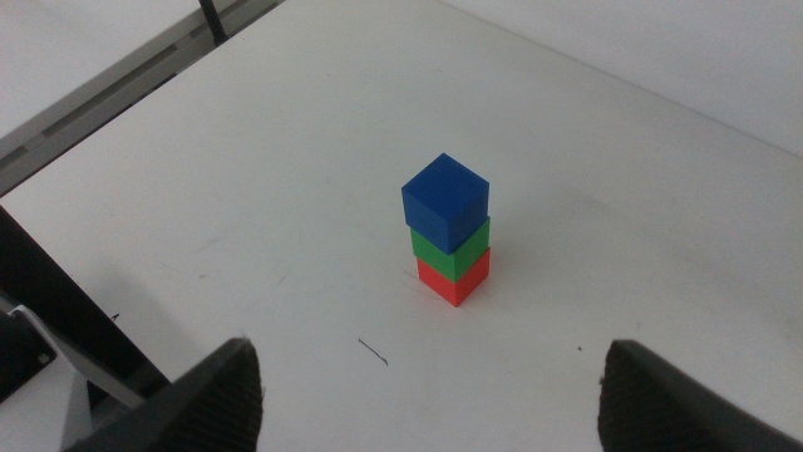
1. For the blue cube located at <444, 195>, is its width over 3.3 centimeters?
Yes.
2. Let me know the depth of the green cube located at <449, 264>.
48.2 centimeters.
